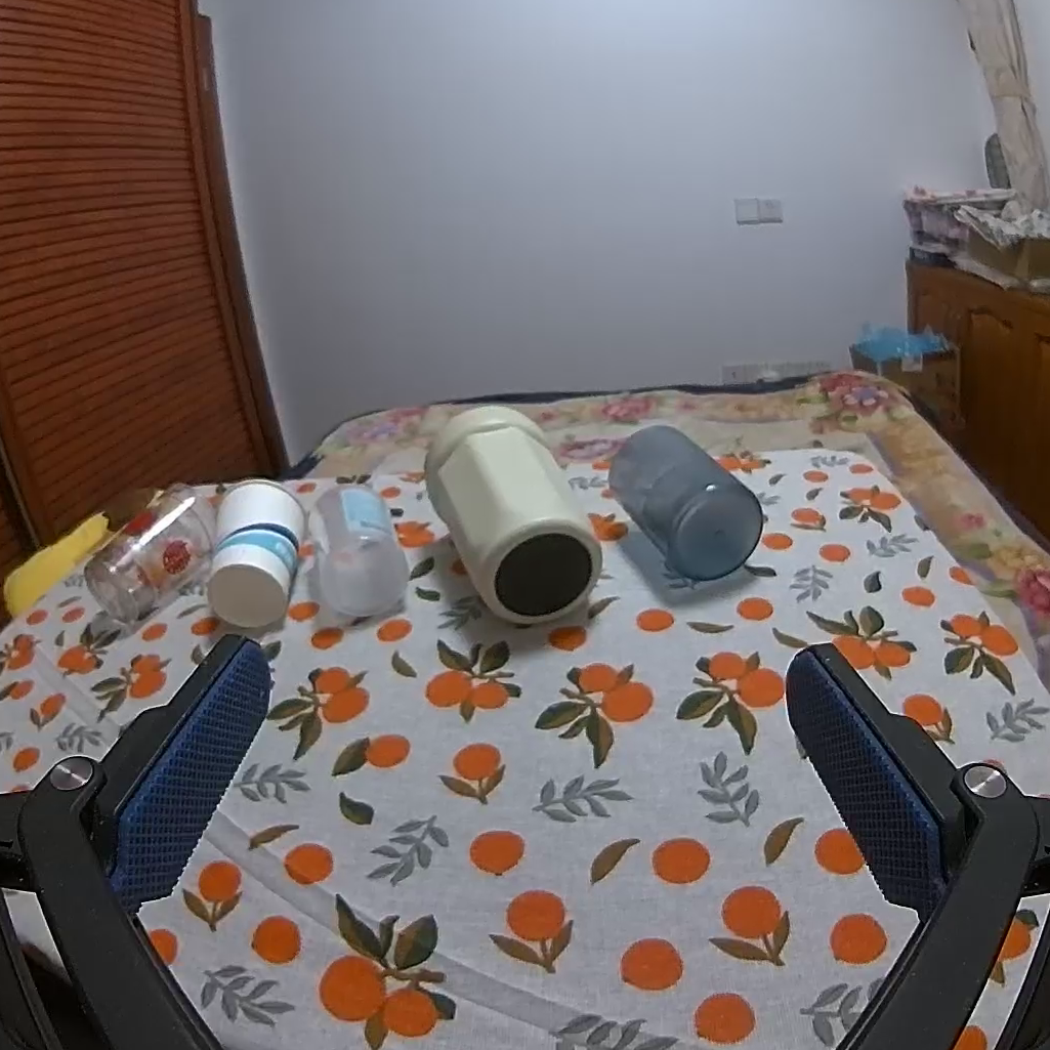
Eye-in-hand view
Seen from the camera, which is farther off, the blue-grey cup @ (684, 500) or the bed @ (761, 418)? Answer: the bed
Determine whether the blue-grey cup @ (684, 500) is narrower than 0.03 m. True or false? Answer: false
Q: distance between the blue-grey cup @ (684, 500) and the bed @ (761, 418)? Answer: 108.4 cm
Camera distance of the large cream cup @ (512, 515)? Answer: 32.4 cm
